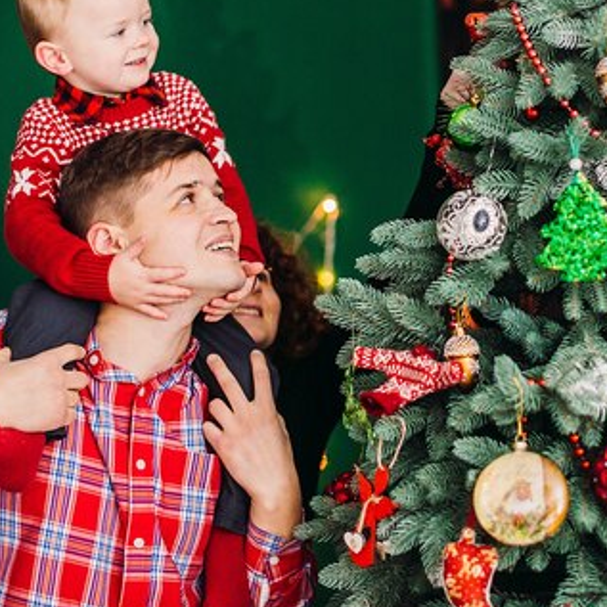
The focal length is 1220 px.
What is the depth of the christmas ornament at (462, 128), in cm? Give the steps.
Edge pixels: (461, 104), (466, 148)
Real size ≈ 5.5 cm
Apparent size = sqrt((466 - 461)^2 + (148 - 104)^2) = 44 px
Depth = focal length * real size / apparent size = 1220 * 5.5 / 44 = 152.5 cm
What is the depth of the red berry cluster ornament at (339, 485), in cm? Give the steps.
Edge pixels: (324, 489), (358, 490)
Real size ≈ 4.5 cm
Apparent size = sqrt((358 - 324)^2 + (490 - 489)^2) = 34 px
Depth = focal length * real size / apparent size = 1220 * 4.5 / 34 = 161.5 cm
